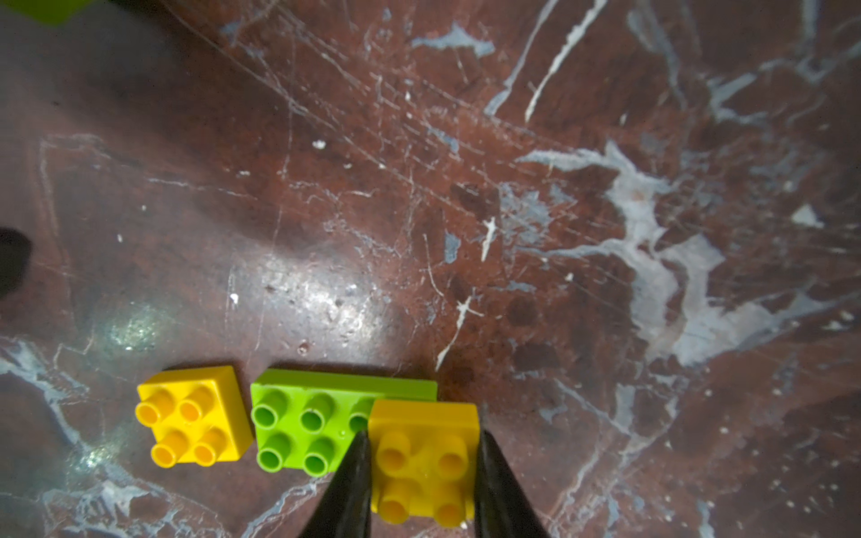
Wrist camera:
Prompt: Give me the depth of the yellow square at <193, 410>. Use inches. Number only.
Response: 4.1

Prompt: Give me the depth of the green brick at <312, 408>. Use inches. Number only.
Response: 3.9

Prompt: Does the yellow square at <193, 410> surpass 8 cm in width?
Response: nope

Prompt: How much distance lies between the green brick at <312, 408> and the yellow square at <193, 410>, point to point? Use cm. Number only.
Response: 4.4

